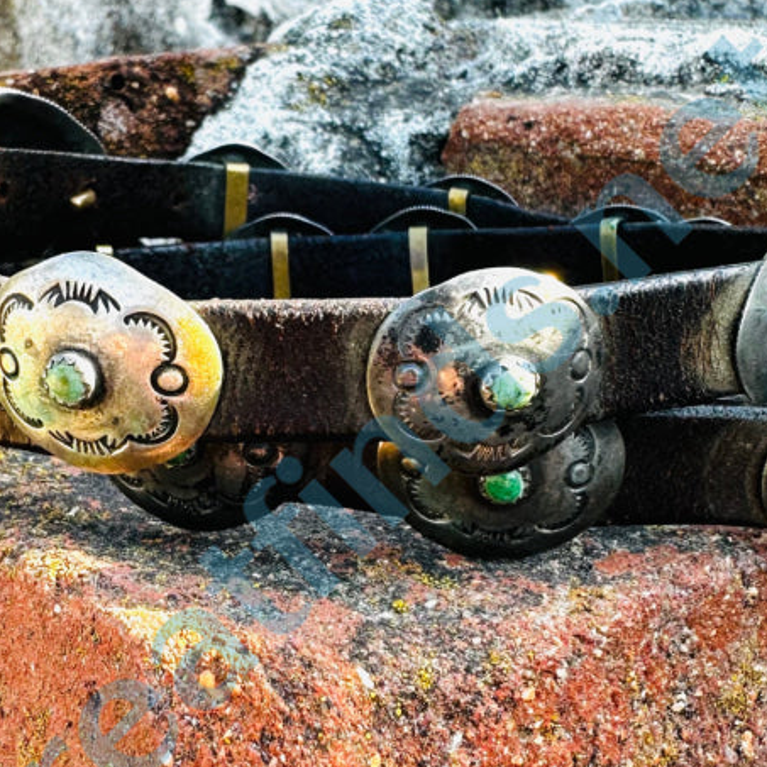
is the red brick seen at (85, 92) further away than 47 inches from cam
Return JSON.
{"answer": false}
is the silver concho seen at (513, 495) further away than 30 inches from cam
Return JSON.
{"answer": false}
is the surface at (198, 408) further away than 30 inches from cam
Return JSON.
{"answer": false}
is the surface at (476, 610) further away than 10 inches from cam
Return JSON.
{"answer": true}
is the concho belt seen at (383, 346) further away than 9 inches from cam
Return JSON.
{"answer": true}
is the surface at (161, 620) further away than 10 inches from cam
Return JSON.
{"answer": true}
